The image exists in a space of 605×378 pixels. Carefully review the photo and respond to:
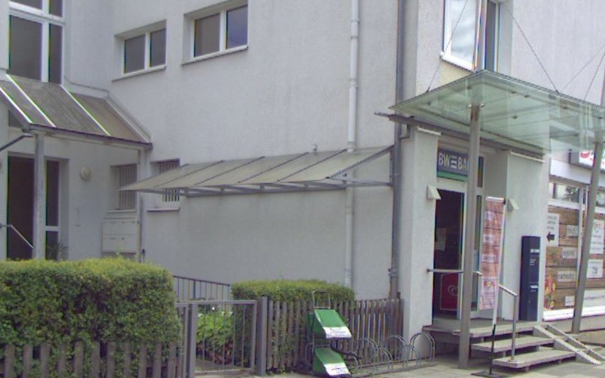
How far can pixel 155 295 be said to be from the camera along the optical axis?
587cm

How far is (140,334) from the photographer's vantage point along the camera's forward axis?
573 centimetres

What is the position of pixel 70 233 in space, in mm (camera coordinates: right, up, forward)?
(-4921, -904, 15514)

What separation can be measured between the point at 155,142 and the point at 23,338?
32.9 ft

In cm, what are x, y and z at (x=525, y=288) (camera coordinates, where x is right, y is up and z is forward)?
(415, -180, 1413)

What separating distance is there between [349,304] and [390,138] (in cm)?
262

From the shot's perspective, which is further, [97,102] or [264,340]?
[97,102]

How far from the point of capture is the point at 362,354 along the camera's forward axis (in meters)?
10.4

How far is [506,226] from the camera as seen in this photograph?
1383 cm

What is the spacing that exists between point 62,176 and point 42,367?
10718 mm

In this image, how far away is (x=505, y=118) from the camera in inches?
548

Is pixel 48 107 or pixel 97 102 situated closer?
pixel 48 107

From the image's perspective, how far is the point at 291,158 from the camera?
12.1 meters

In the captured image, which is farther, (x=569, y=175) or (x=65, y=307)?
(x=569, y=175)

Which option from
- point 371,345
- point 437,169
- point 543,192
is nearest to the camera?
point 371,345

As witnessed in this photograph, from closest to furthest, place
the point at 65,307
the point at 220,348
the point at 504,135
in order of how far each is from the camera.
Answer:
1. the point at 65,307
2. the point at 220,348
3. the point at 504,135

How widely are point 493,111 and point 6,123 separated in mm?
9384

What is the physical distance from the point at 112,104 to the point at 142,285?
35.5ft

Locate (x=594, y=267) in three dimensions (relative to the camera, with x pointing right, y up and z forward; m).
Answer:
(6.79, -1.79, 17.84)

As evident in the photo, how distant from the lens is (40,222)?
15374mm

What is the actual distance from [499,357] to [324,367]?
9.46 ft

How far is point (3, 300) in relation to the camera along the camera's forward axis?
5265 mm

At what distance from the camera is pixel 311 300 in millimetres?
9617
